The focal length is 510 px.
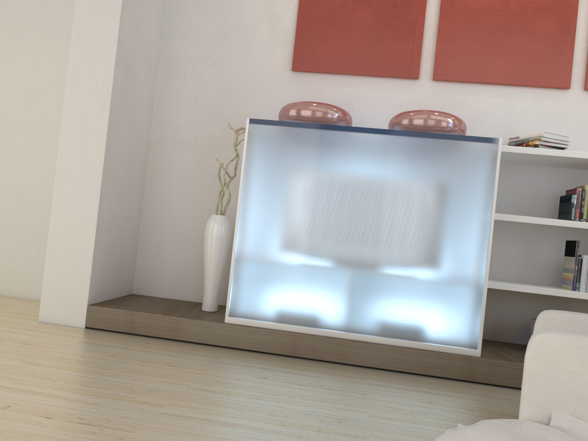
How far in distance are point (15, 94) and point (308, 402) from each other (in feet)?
12.3

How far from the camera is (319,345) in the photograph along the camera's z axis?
10.9 feet

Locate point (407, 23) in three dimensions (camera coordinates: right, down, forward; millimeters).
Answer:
(890, -1540, 3975)

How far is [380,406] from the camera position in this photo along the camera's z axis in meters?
2.57

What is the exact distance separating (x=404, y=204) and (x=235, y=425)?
1801mm

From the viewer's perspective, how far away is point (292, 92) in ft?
13.5

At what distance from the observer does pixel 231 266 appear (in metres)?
3.44

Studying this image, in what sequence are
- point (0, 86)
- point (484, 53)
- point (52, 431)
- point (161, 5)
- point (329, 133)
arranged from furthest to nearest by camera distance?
1. point (0, 86)
2. point (161, 5)
3. point (484, 53)
4. point (329, 133)
5. point (52, 431)

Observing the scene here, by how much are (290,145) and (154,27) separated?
168cm

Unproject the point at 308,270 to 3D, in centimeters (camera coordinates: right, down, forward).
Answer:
(9, 33, 337)

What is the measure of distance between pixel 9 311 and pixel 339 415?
9.06 feet

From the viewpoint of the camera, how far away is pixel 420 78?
3989mm

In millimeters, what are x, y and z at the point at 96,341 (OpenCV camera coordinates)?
(-1254, 766, 3228)

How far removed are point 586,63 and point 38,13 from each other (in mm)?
4520

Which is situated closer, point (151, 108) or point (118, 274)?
point (118, 274)

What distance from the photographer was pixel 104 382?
2.49 m

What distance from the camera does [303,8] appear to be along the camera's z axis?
4.09m

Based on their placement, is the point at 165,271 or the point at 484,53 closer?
the point at 484,53

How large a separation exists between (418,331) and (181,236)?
80.7 inches

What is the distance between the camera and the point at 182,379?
8.72ft

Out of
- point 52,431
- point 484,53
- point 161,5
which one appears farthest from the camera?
point 161,5

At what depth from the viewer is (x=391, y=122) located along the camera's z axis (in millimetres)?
3571
